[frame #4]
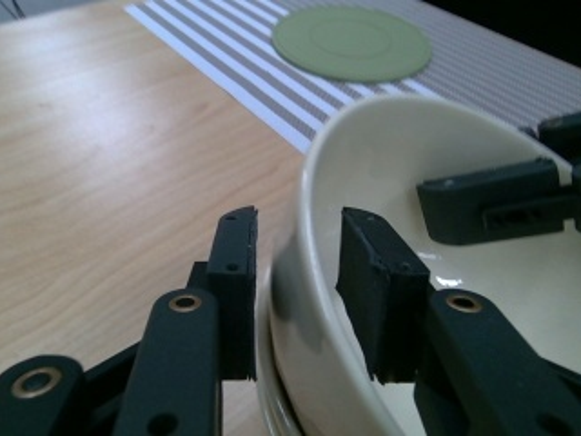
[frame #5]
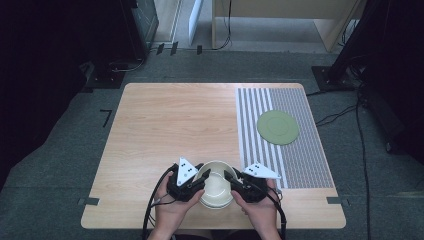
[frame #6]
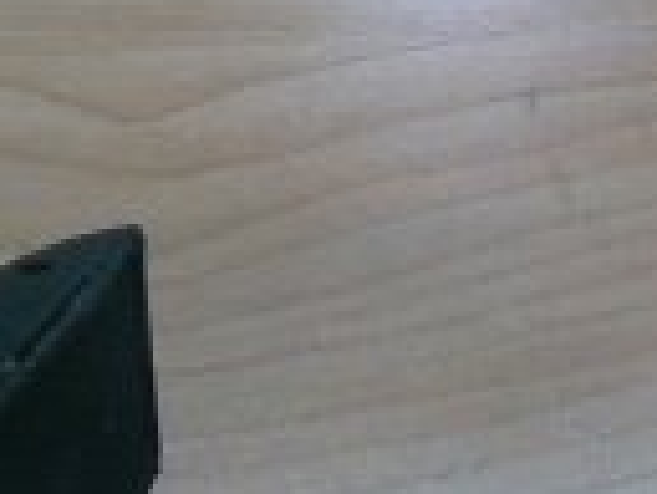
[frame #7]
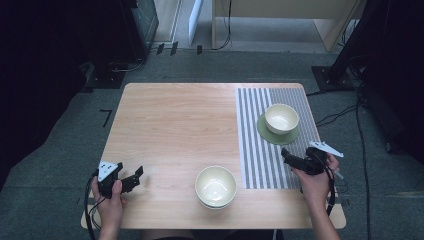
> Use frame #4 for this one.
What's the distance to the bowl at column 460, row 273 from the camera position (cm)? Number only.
15.7
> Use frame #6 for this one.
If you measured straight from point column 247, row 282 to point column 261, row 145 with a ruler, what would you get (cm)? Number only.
2.3
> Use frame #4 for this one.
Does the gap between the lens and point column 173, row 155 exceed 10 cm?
yes
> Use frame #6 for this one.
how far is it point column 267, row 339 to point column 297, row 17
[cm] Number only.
5.9
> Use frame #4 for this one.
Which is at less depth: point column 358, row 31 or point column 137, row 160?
point column 137, row 160
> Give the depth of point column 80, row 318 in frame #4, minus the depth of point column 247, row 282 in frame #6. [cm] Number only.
5.3
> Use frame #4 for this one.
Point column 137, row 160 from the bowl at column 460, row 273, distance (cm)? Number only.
21.8
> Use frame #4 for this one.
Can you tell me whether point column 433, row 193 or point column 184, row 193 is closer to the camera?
point column 433, row 193
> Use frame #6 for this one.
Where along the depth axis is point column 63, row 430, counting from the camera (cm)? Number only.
8.1
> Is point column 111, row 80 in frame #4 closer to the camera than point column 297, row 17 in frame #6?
no
